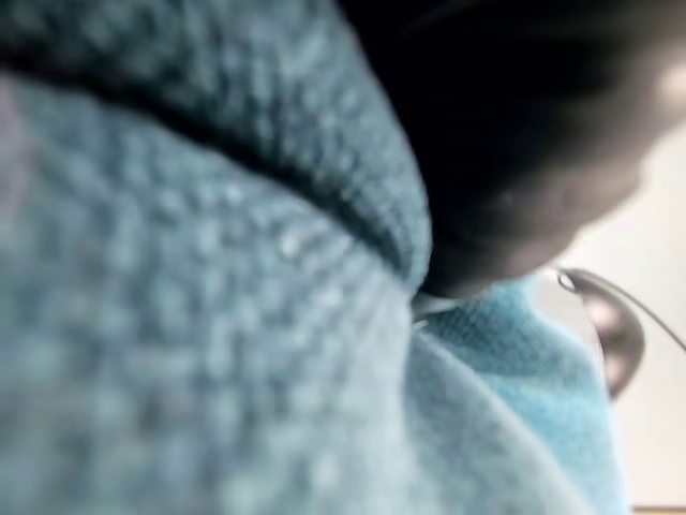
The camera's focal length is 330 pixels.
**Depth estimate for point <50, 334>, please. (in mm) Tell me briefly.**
Point <50, 334> lies at roughly 39 millimetres from the camera.

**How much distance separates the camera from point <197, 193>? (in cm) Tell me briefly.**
The camera sees point <197, 193> at a depth of 4.5 centimetres.

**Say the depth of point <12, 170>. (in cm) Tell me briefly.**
The camera is separated from point <12, 170> by 4.1 centimetres.

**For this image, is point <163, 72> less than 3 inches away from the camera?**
Yes

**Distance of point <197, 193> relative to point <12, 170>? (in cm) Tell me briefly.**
Measured point to point, point <12, 170> and point <197, 193> are 2.1 centimetres apart.

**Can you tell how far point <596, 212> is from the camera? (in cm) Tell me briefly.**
The estimated depth of point <596, 212> from the camera is 7.4 centimetres.

